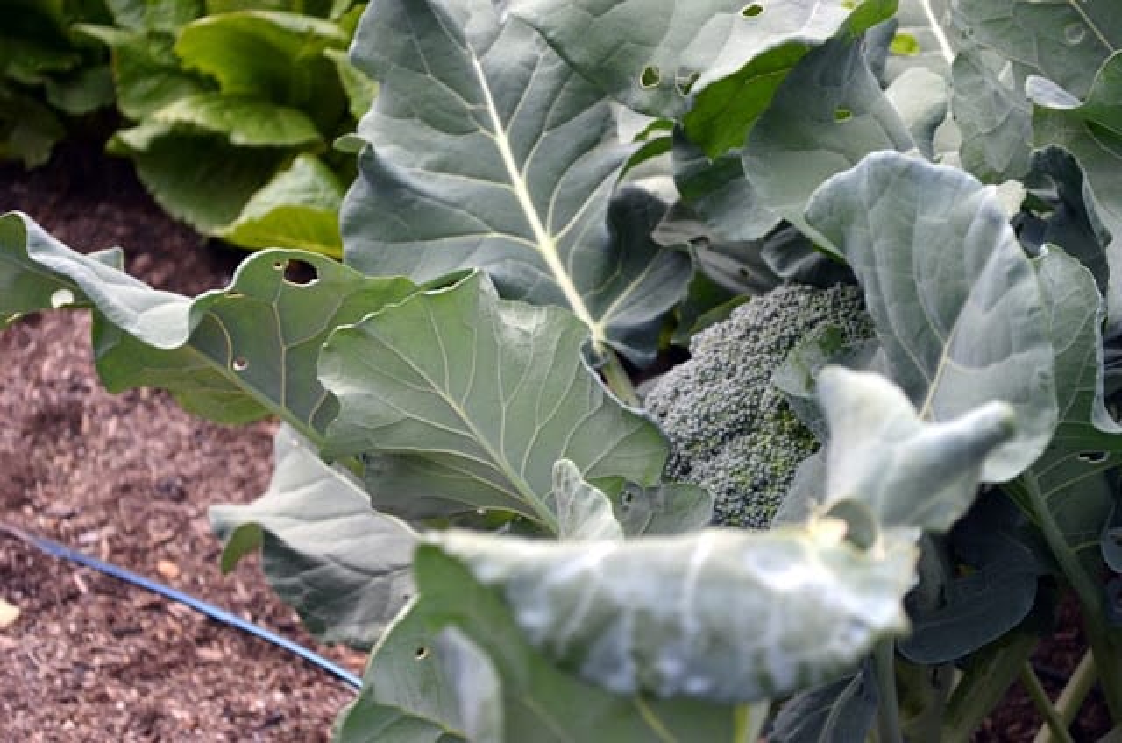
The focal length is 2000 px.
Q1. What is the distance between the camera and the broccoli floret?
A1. 115.8 cm

